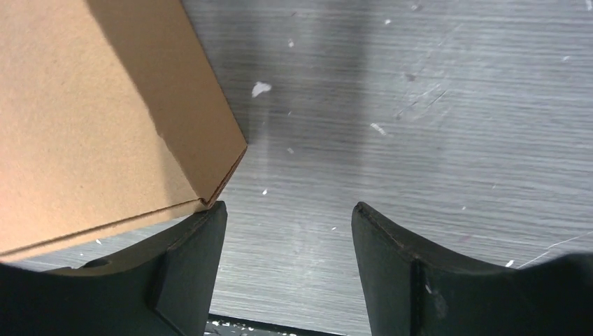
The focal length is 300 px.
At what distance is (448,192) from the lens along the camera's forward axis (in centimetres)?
17.0

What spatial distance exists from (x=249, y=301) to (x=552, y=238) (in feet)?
0.677

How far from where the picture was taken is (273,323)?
0.247 metres

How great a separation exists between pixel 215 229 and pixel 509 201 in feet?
0.523

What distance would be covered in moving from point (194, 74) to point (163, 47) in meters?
0.019

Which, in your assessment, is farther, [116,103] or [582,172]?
[582,172]

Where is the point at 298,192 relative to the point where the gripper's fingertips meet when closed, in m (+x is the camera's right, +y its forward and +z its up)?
(0.007, 0.035, 0.006)

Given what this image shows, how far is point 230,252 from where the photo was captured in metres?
0.216

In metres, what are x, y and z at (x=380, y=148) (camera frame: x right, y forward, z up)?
(0.048, 0.164, 0.012)

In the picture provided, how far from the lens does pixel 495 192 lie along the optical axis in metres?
0.167

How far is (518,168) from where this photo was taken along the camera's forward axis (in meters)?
0.158

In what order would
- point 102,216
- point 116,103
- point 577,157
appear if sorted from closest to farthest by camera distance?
point 116,103
point 102,216
point 577,157

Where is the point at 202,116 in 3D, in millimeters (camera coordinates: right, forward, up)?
(-42, 140, 26)

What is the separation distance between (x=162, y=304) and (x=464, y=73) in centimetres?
15.4

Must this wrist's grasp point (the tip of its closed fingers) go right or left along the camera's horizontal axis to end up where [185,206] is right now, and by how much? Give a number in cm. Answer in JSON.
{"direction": "left", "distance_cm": 4.1}

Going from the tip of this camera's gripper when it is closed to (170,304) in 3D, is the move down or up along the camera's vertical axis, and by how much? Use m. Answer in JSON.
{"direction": "down", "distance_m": 0.019}

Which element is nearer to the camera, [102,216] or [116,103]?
[116,103]

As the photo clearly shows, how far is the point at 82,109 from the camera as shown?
112 millimetres

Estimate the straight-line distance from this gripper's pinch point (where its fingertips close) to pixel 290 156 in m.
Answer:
0.036

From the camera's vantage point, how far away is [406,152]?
0.163 meters

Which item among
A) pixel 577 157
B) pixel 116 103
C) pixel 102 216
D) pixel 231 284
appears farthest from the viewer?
pixel 231 284

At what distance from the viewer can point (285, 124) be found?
0.165 m

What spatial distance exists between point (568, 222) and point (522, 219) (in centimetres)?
2.4

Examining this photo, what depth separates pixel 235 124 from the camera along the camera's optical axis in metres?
0.166

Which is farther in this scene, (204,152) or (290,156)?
(290,156)

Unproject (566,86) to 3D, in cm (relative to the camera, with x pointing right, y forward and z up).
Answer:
(12.6, 13.7, 3.9)

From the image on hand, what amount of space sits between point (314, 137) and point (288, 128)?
0.59 inches
